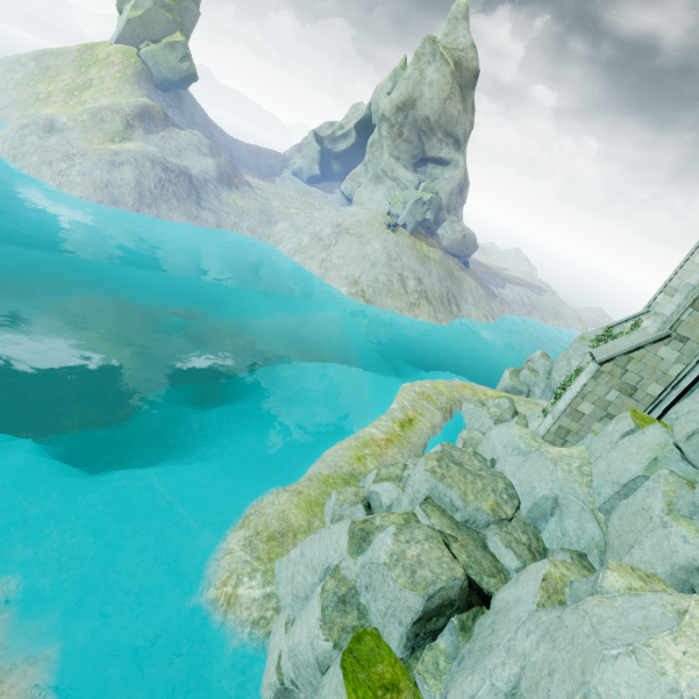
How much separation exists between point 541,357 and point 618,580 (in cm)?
2462

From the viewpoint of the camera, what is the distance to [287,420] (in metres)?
19.5

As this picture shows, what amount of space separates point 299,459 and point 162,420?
7.80 meters

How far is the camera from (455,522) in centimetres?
1087

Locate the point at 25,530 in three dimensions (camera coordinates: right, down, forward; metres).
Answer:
(-9.18, 5.12, 10.61)

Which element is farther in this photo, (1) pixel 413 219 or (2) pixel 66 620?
(1) pixel 413 219

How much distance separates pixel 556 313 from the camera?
6647 cm

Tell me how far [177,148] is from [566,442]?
150 feet

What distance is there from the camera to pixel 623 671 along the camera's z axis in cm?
510

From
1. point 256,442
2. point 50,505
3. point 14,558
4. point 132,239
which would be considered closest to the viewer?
point 14,558

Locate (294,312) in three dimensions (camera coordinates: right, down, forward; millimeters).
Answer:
(-5064, -3481, 34370)

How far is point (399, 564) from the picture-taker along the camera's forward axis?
8.49 meters

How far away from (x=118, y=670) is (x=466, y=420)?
66.4ft

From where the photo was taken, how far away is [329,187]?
211 ft

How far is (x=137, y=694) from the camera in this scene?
8.98m

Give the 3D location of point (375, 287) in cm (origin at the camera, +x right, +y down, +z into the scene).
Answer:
(259, -628, 3759)

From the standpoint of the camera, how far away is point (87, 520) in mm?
11413

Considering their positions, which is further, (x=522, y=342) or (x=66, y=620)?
(x=522, y=342)

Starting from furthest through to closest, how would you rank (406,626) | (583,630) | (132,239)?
(132,239)
(406,626)
(583,630)

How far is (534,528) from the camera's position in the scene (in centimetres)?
1151

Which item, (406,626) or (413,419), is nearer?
(406,626)

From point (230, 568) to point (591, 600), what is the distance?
939 centimetres

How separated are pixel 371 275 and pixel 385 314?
14.6ft
